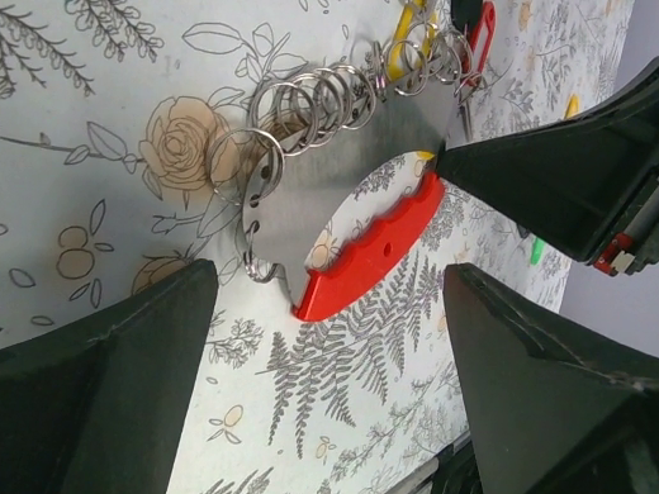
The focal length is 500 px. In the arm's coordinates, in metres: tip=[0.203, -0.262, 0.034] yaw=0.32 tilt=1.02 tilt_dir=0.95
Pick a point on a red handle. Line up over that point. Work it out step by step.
Red handle: at (365, 261)
Going straight down, the gripper lands at: (255, 250)
Offset right in the picture ≈ 0.060 m
Offset up in the picture ≈ -0.025 m
Picture right, in the arm's axes = (cos(yaw), sin(yaw)) = (cos(0.32), sin(0.32)) = (0.949, 0.315)
Picture up, in the arm's axes = (-sin(yaw), cos(yaw)) = (-0.315, 0.949)
Move = offset right · picture right + offset up · picture up = 0.060 · (0.949, 0.315) + (-0.025) · (-0.315, 0.949) = (0.065, -0.005) m
Target = tip + move = (0.203, -0.262) + (0.065, -0.005) = (0.268, -0.267) m
Distance to move = √(0.065² + (-0.005)²) = 0.065 m
Lined up before the move (within 0.02 m)? 0.065 ≥ 0.02, so no
